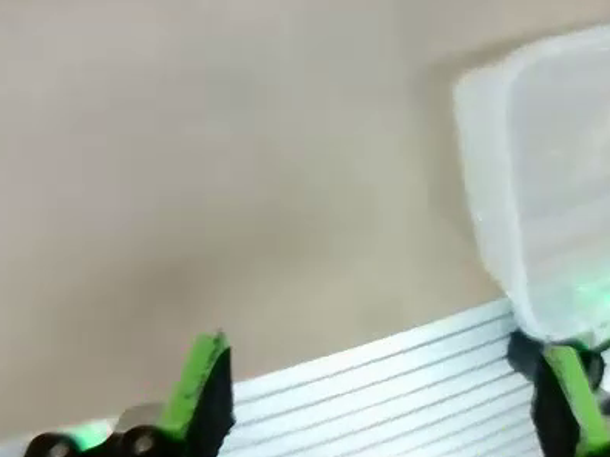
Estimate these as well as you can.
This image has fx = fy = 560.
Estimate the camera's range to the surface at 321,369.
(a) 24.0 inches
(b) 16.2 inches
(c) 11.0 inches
a
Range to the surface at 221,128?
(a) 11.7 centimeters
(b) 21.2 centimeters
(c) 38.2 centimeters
c
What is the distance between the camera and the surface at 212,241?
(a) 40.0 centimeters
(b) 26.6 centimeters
a
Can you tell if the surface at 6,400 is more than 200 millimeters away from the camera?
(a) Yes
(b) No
a
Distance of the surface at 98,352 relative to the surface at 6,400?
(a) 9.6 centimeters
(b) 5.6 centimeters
a
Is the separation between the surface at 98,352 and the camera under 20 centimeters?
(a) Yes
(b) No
b
